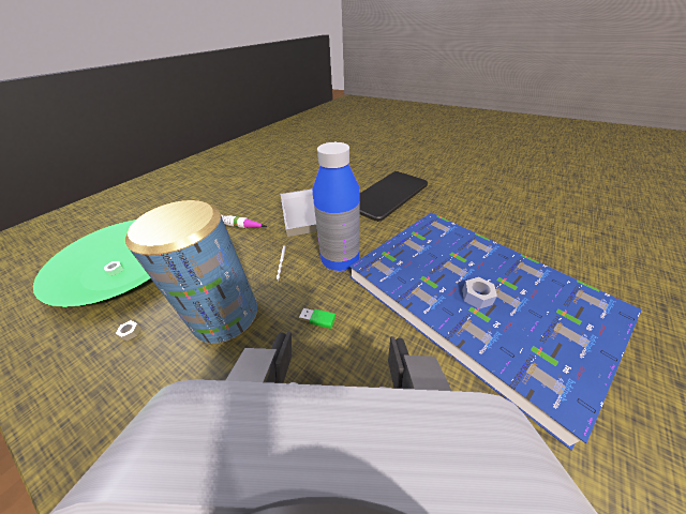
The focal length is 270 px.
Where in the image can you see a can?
(195,268)

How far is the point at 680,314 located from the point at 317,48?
109.1cm

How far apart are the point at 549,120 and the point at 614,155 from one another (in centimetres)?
23.0

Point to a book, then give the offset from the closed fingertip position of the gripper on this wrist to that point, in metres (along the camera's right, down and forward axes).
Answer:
(515, 338), offset (0.149, 0.018, 0.074)

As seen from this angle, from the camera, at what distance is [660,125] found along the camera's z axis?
2.061 feet

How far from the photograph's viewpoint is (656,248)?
0.333 metres

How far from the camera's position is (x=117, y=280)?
1.066 ft

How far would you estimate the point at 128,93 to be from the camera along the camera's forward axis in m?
0.551

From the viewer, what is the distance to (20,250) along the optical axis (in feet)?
1.257

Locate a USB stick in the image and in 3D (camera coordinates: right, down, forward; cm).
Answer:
(318, 317), at (-2.4, 6.0, 26.9)

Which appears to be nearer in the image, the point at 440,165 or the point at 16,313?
the point at 16,313

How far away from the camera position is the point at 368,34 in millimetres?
856

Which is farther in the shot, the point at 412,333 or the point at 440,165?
the point at 440,165

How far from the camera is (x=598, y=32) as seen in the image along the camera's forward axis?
60.0 centimetres

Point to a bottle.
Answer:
(337, 207)

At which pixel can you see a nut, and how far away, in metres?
(480, 288), 0.267 metres

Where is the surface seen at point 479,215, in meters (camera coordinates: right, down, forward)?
(0.202, -0.061, 0.400)

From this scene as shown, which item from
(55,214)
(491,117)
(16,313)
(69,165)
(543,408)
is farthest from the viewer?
(491,117)

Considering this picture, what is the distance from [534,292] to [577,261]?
0.110 m

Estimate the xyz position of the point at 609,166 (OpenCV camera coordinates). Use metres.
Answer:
(0.492, -0.167, 0.499)

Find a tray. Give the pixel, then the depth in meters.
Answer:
[299,212], 0.420 meters

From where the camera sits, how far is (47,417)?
21.8cm

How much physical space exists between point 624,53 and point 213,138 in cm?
98.8
